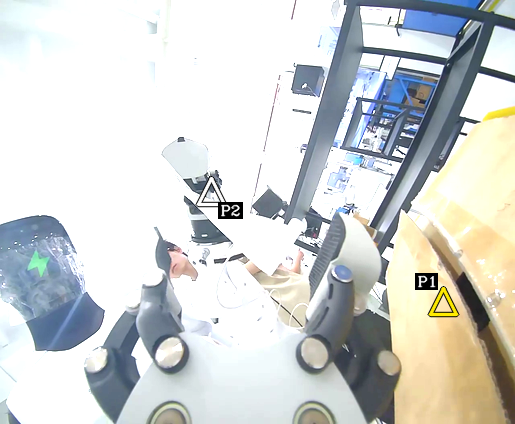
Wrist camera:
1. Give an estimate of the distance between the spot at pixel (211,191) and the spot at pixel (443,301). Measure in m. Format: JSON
{"value_m": 0.26}
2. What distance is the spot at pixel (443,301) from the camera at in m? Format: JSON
{"value_m": 0.14}
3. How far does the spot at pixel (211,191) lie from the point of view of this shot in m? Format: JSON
{"value_m": 0.28}
